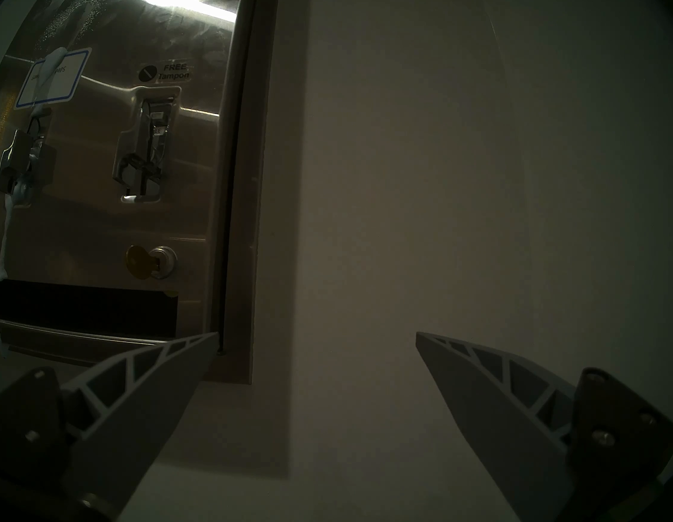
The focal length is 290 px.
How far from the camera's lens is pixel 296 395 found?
0.232 metres

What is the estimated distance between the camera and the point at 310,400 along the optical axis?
23.3cm

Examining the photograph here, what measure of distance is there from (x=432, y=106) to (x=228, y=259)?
9.48 inches

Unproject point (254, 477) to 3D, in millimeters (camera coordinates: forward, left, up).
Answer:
(220, 66, -180)

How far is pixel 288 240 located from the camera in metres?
0.247

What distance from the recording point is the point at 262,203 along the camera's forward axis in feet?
0.815

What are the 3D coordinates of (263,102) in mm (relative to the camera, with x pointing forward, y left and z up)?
(254, 66, 146)

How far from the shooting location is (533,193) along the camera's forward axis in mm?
272

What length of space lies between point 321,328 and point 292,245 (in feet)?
0.244

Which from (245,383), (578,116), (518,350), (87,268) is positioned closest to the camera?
(87,268)

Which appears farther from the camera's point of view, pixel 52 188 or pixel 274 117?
pixel 274 117

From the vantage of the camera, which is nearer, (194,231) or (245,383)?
(194,231)

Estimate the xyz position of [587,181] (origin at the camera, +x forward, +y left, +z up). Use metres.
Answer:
(0.279, -0.270, 0.084)

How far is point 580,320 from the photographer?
25.9 cm

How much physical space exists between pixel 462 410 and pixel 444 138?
25.5cm

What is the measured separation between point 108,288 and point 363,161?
8.96 inches

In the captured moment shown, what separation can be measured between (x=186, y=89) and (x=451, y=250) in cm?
25.4

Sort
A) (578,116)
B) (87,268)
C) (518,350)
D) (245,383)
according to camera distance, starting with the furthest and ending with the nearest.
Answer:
1. (578,116)
2. (518,350)
3. (245,383)
4. (87,268)

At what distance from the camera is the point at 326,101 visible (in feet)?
0.872

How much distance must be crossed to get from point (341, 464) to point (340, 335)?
0.353 feet

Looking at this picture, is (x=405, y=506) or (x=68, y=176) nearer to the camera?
(x=68, y=176)

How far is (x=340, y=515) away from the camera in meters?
0.221

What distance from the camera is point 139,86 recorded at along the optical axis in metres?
0.196
